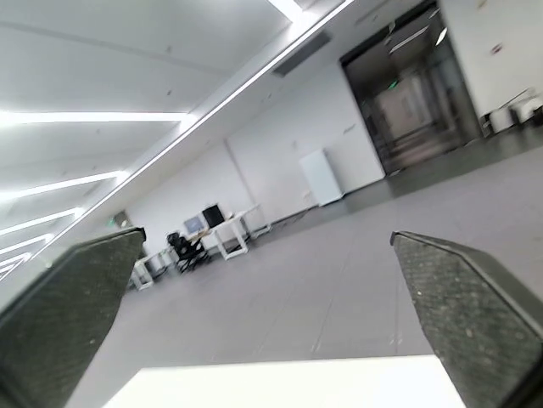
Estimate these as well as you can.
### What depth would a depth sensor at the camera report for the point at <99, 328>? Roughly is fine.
7 cm

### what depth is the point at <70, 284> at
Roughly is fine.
6 cm

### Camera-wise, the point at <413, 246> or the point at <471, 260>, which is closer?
the point at <471, 260>

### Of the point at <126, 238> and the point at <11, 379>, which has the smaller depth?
the point at <11, 379>

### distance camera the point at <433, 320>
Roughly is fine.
7 cm

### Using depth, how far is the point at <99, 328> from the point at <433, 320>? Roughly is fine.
9 cm

